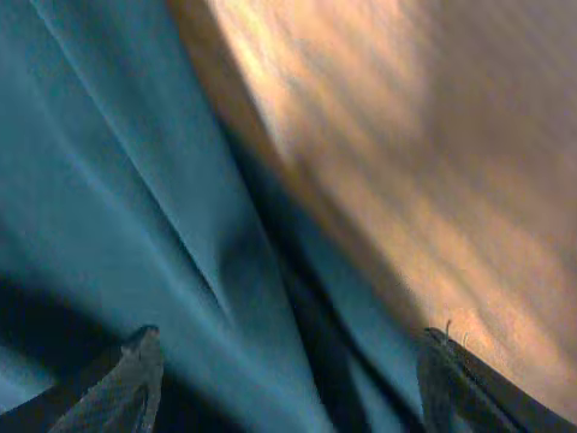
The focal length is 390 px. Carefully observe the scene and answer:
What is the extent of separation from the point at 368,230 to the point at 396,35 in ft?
0.248

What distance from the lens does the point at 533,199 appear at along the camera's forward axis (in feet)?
0.539

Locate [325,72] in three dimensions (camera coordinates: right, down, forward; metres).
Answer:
(0.014, -0.054, 0.146)

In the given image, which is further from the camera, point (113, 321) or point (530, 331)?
point (530, 331)

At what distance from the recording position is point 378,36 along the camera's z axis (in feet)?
0.477

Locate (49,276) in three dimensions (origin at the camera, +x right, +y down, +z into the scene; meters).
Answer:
(-0.091, 0.023, 0.148)

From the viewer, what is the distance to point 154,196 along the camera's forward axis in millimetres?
142

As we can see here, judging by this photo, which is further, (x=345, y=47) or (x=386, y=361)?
(x=386, y=361)

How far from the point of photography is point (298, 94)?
0.480 ft

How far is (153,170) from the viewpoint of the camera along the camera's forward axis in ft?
0.453

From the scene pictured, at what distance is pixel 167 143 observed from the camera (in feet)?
0.453

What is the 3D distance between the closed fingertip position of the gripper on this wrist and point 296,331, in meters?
0.063

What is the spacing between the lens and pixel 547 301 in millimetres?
175

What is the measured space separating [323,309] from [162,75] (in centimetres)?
10.8

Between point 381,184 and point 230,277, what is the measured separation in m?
0.070

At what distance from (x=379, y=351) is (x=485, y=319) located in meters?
0.051

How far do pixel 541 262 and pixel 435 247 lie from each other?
0.051 metres

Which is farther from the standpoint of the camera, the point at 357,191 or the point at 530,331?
the point at 530,331

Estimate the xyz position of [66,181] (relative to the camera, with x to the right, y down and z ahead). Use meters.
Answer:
(-0.081, -0.013, 0.141)

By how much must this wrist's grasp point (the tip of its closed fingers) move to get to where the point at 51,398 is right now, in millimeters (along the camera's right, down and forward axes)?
(-38, -6, -34)

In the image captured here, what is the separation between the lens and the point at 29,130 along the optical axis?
0.137 m

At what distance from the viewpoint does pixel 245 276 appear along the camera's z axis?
0.492ft

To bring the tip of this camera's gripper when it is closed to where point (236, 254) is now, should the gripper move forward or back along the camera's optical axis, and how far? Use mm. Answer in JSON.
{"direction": "forward", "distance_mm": 53}

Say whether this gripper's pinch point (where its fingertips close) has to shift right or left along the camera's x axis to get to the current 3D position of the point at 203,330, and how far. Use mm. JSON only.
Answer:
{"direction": "left", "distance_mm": 34}
